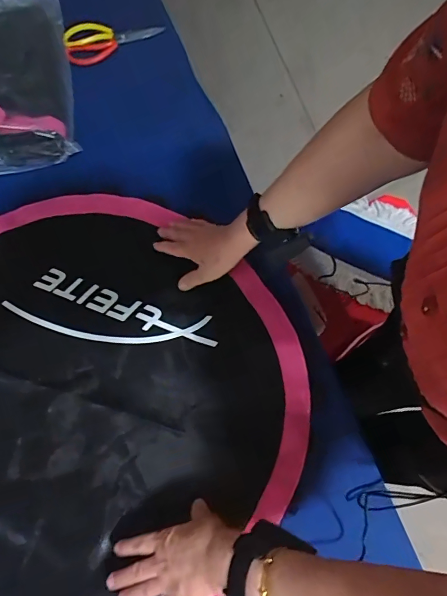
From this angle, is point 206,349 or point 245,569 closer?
point 245,569

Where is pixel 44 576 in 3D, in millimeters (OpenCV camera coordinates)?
(-243, 378, 490)

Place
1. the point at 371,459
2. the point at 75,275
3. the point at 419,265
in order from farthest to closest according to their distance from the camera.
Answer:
the point at 75,275, the point at 371,459, the point at 419,265

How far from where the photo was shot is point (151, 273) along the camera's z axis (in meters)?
0.681

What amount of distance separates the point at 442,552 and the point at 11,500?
1.192m

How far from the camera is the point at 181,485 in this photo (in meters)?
0.557

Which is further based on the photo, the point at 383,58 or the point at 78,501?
the point at 383,58

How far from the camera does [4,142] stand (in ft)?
2.312

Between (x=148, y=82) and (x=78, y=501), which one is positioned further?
(x=148, y=82)

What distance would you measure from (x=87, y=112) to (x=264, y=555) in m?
0.879

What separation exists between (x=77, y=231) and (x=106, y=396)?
0.997ft

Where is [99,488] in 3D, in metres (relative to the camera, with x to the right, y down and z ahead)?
(-0.182, 0.279, 0.548)

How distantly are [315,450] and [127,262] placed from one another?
1.429 ft

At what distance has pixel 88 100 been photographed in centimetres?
88.2

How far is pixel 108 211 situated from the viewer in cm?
73.8

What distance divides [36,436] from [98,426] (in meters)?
0.096

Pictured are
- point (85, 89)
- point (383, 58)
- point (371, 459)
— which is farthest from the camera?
point (383, 58)

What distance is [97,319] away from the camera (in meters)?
0.652

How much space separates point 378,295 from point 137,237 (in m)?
0.559

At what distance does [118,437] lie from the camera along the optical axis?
57.5 centimetres

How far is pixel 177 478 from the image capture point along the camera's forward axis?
0.557m

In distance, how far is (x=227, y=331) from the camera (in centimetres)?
65.7

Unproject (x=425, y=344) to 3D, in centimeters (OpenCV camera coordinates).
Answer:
(13.7, 3.4, 28.8)
